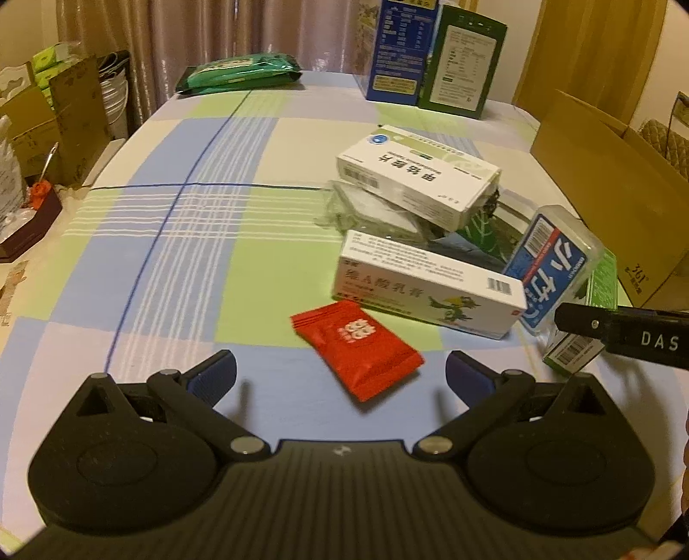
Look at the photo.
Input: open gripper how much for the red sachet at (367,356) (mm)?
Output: It's about 38 mm across.
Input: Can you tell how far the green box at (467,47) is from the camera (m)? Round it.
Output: 0.40 m from the camera.
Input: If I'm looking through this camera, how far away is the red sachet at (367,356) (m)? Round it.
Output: About 0.17 m from the camera.
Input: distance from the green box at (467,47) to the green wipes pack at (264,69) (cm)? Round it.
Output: About 35 cm apart.
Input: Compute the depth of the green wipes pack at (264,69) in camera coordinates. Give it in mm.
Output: The camera is 455 mm from the green wipes pack at (264,69).
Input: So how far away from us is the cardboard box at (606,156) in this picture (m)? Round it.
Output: Somewhere near 0.28 m.
